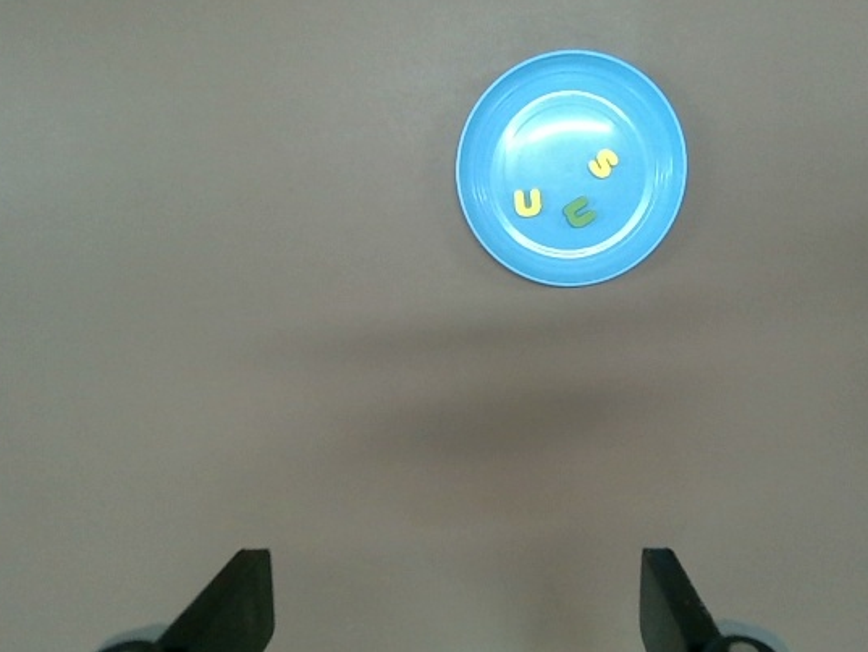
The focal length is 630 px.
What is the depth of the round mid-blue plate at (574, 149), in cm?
52.8
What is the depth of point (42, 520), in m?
0.643
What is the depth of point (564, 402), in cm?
60.7
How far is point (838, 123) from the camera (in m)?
0.548
